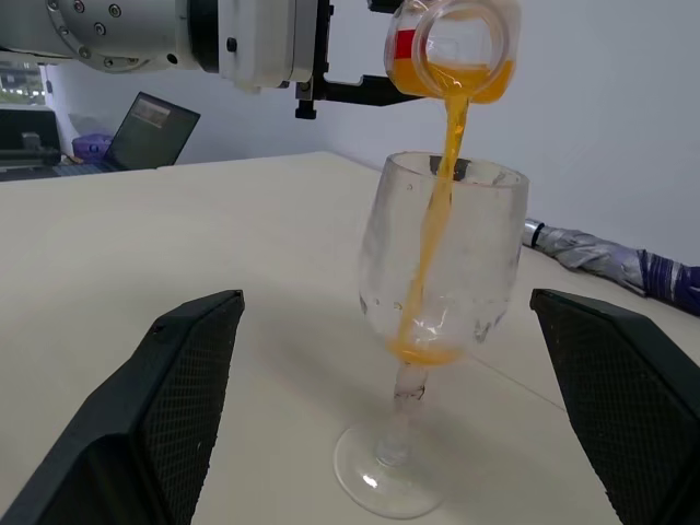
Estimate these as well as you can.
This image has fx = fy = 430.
How far are pixel (235,36) and pixel (513,463) from each other?
A: 0.075 m
B: 0.537 m
C: 0.145 m
D: 0.279 m

D

Of the two, pixel (174,447) and pixel (93,38), which one is farther back?
A: pixel (174,447)
B: pixel (93,38)

B

Tell me the distance from the camera to pixel (196,342).
A: 0.076 m
B: 0.046 m
C: 0.125 m

A

